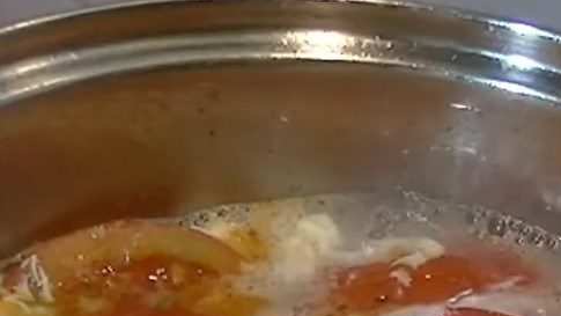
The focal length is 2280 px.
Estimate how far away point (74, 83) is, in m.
0.51
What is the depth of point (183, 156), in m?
0.54
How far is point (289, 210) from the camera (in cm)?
56.0
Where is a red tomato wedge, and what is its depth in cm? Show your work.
Location: (133, 249)
Endpoints: (36, 254), (230, 247)
Size in the image = √((230 - 36)² + (254 - 247)²) = 194 px
Actual size ≈ 4.6 cm
Depth = focal length × actual size / size in the image = 2280 × 4.6 / 194 = 54.1 cm
